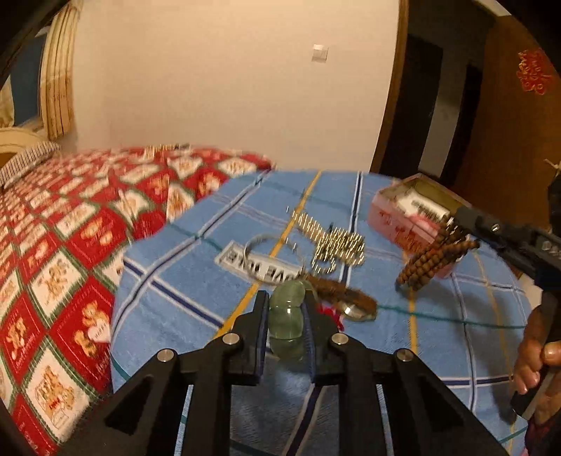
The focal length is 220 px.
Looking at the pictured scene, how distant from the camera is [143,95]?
1162mm

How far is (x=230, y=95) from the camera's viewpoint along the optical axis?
1149 mm

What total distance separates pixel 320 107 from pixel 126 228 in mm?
1274

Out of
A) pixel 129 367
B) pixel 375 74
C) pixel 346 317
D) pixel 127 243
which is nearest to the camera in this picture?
pixel 129 367

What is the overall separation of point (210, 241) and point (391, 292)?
202 millimetres

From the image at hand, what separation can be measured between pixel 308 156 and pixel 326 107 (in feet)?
1.179

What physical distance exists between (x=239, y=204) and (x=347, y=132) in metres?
1.194

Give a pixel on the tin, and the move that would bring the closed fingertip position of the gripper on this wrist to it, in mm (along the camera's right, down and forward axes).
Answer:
[403, 218], offset (156, -66, 117)

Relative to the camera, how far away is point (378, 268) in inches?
9.11

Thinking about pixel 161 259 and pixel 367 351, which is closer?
pixel 367 351

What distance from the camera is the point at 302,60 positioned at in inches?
37.11

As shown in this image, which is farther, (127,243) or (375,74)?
(375,74)

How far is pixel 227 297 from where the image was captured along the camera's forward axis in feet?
0.579

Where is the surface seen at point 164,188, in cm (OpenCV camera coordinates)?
(-19.9, -9.0, 31.6)

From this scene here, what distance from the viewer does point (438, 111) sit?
195.5cm

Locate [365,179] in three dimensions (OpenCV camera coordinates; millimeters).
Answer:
(170, -128, 410)

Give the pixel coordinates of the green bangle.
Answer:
(286, 324)

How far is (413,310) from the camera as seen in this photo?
7.34 inches

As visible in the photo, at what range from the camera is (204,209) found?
0.263 m
